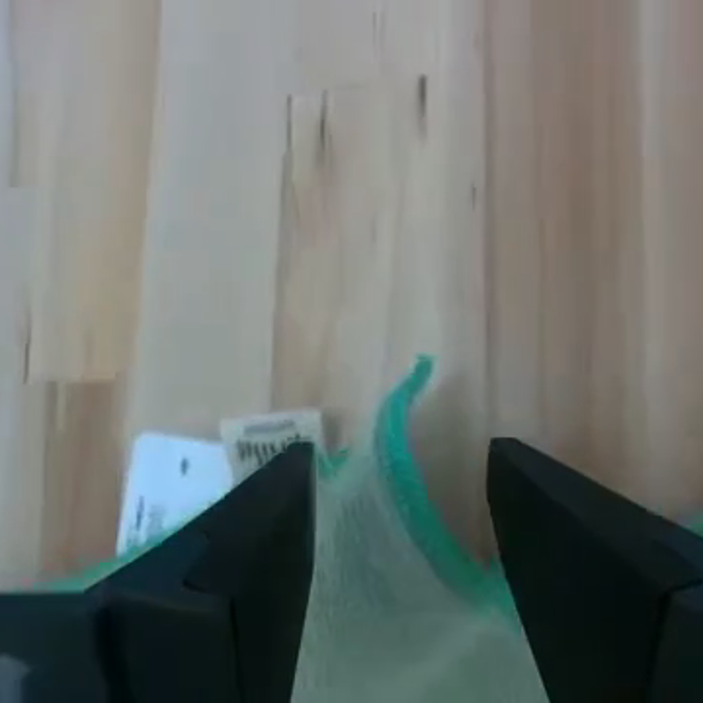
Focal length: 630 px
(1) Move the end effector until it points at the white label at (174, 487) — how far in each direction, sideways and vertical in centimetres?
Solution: Adjust 5.4 cm to the left and 3.3 cm down.
